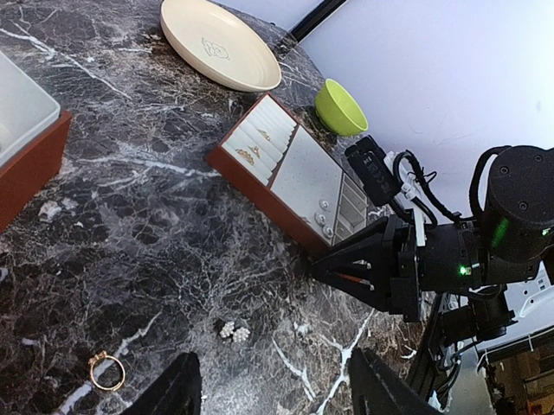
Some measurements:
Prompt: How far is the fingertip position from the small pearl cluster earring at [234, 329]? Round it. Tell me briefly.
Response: 13 cm away.

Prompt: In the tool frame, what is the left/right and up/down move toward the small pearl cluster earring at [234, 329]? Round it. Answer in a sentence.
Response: Shift 3 cm to the left and 8 cm down.

